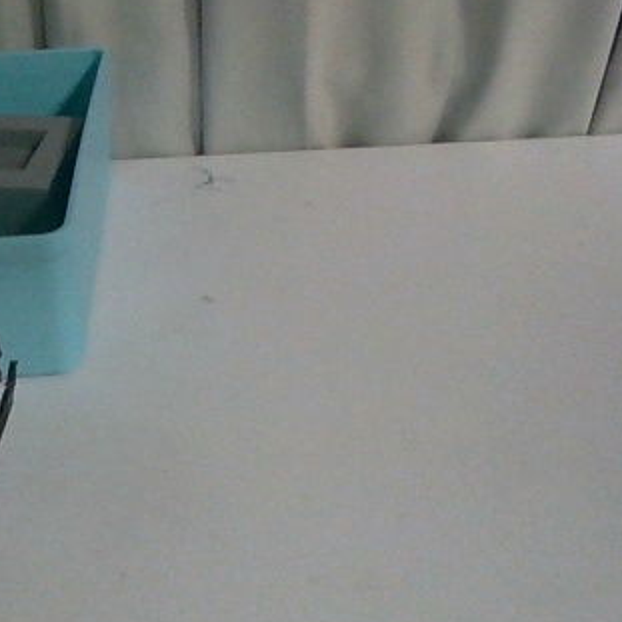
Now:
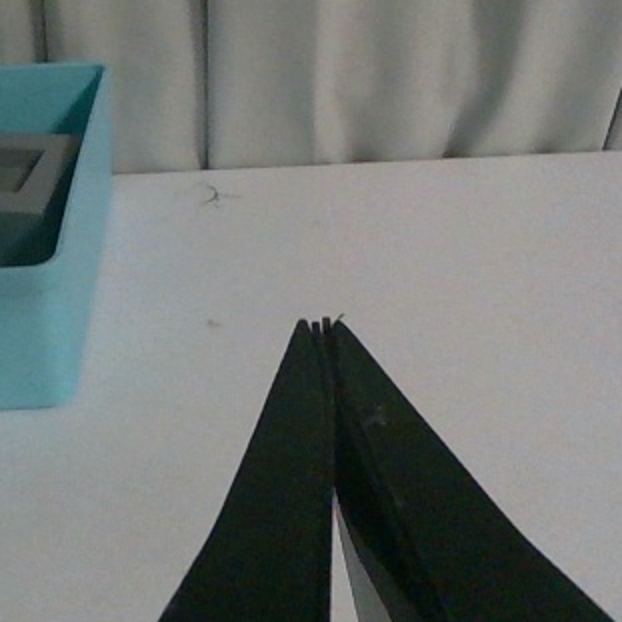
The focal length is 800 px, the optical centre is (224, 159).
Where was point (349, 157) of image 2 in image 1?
[340, 142]
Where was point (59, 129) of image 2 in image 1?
[61, 111]
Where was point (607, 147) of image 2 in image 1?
[591, 131]
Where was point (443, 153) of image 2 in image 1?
[432, 137]
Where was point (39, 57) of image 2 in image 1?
[38, 45]
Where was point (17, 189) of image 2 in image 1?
[22, 166]
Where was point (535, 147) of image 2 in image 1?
[521, 131]
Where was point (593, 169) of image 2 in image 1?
[579, 152]
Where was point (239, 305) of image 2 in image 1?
[234, 281]
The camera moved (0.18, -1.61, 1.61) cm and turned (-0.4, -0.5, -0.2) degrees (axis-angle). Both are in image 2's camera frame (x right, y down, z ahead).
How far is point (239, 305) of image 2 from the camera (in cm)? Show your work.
In image 1: (234, 281)
Lens distortion: small
Without the rotation = (234, 281) rotated by (0.4, 0.5, 0.2) degrees = (241, 275)
Shift in y = 275 - 305 = -30 px
Pixels from centre = 275 - 159 = 116 px
Depth = (focal length * move down - pixels from centre * move ahead) / shift = (800 * (-1.61) - 116 * 1.61) / (-30) = (-1288 - 186.76) / (-30) = -1474.76 / (-30) = 49.2 cm
